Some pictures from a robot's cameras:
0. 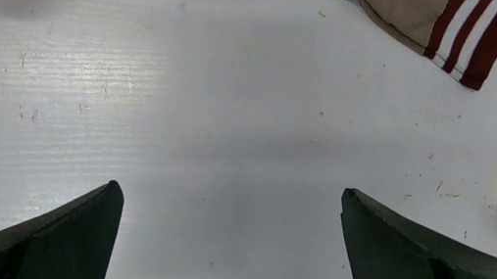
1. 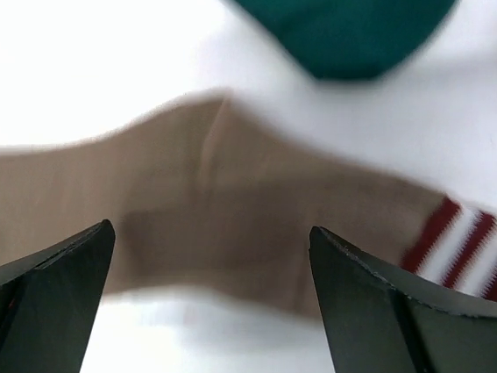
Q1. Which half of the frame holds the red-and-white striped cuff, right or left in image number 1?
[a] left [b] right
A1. [b]

